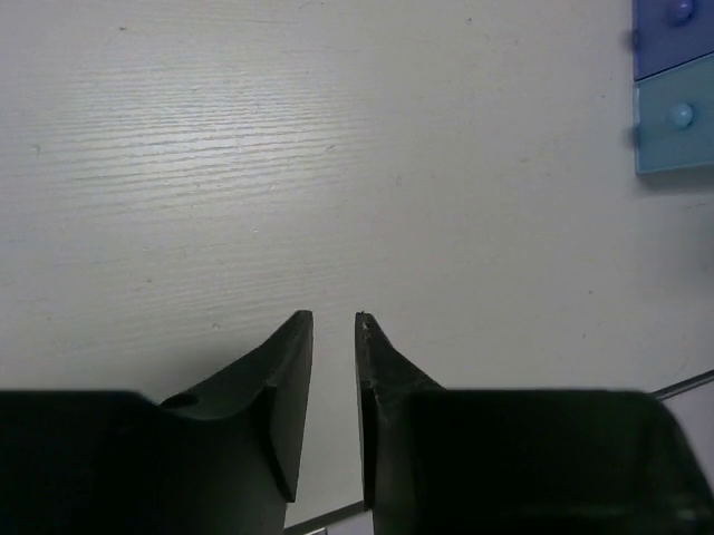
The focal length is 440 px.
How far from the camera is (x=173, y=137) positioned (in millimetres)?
233

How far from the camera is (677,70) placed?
0.322 meters

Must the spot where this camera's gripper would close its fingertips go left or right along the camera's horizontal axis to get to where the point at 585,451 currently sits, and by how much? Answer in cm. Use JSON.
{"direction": "right", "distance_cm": 2.2}

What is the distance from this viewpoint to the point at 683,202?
1.240 ft

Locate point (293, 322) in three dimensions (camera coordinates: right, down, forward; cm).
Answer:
(-1.6, 1.5, 13.0)

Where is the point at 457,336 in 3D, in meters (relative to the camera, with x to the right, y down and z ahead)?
(0.076, 0.045, 0.304)

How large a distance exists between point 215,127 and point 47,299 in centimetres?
12.4

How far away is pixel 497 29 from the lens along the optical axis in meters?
0.302

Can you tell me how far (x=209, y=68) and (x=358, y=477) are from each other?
26.3cm

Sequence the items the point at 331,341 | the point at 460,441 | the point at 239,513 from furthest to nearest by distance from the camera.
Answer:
the point at 331,341 → the point at 239,513 → the point at 460,441

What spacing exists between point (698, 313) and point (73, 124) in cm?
50.2

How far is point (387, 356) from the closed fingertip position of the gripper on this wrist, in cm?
5.0

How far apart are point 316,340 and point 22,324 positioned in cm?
15.2

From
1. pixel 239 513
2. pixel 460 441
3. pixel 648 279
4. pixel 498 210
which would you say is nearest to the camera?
pixel 460 441

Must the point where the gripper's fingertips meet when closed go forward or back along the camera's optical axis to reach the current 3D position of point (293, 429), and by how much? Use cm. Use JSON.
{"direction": "back", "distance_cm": 4.9}

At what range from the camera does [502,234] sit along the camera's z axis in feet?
1.025

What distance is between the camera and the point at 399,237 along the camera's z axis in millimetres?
284

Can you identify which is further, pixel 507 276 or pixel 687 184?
pixel 687 184

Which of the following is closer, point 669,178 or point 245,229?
point 245,229

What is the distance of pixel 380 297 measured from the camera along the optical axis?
28.2 cm

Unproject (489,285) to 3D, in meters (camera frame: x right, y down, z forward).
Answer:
(0.100, 0.010, 0.311)

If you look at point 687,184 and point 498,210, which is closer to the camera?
point 498,210

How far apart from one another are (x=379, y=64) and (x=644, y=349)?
321mm

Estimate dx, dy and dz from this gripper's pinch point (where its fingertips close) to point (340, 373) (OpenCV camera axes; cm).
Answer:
(0.0, 4.7, 12.6)

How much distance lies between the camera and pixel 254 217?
9.88 inches

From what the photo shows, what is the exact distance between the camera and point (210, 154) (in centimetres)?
24.0

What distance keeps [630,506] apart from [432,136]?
282mm
